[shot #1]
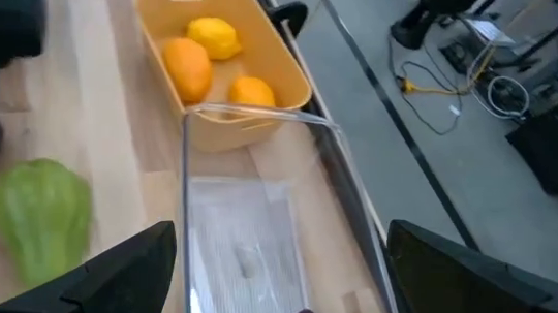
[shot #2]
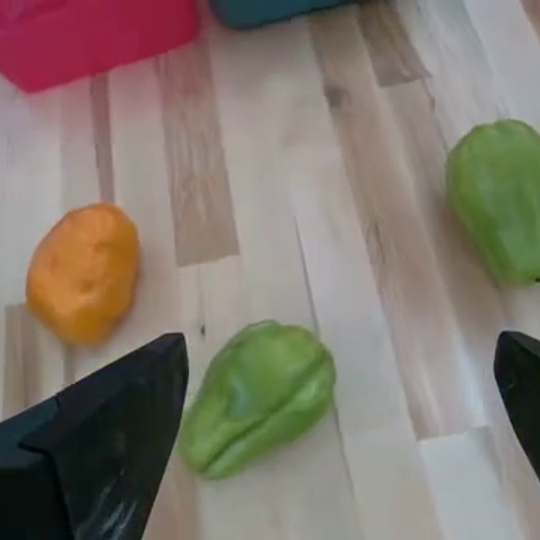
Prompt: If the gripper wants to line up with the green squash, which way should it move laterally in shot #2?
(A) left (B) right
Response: (B) right

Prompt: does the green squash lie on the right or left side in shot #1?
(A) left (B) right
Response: (A) left

